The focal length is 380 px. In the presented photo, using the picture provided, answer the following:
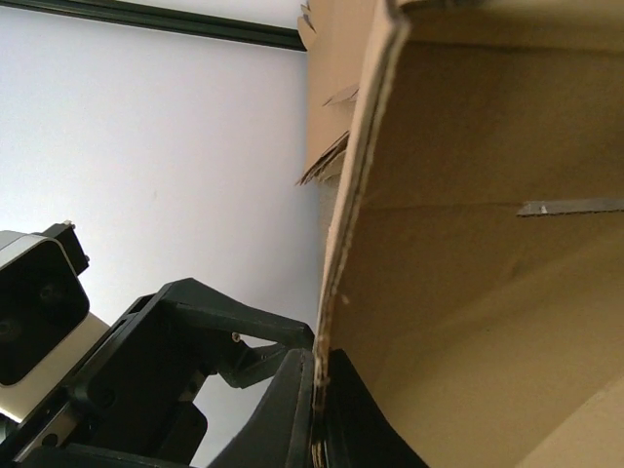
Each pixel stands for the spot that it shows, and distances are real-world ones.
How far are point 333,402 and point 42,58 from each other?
2.797ft

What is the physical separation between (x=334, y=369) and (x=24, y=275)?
4.88 inches

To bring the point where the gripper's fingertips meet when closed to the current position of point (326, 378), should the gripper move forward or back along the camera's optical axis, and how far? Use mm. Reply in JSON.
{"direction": "back", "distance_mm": 18}

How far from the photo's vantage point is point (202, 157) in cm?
73.4

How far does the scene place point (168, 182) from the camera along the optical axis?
712 millimetres

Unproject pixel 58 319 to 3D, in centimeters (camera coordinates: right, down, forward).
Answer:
(-10.3, 3.5, 15.4)

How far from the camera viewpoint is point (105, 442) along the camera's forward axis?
0.151 m

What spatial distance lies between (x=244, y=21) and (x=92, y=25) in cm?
28.4

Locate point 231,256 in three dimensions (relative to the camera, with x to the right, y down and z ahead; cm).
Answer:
(-15.0, 4.4, 72.6)

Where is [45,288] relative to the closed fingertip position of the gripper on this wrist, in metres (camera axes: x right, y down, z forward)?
(-0.104, -0.013, 0.051)

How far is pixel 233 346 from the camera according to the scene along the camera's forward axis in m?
0.199

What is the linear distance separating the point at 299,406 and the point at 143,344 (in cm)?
13.3

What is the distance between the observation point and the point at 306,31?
0.743m

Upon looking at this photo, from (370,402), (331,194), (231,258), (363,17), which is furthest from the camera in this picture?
(231,258)

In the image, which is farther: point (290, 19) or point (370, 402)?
point (290, 19)

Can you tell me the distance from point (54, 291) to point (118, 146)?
62.8cm

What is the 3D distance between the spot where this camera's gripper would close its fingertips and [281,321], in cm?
7.0

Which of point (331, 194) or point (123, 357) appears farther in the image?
point (331, 194)

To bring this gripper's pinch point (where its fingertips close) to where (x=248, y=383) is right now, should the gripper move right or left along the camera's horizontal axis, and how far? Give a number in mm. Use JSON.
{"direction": "left", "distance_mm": 34}

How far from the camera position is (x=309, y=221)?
2.530 feet

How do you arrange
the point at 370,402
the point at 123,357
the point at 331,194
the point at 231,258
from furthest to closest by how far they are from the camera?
the point at 231,258 > the point at 331,194 > the point at 123,357 > the point at 370,402

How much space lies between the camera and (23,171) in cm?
64.9

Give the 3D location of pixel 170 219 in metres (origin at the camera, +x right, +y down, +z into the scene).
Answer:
(-0.260, -0.026, 0.706)

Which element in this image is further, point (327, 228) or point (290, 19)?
point (290, 19)

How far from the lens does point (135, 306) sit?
197mm

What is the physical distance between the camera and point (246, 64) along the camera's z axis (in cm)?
77.9
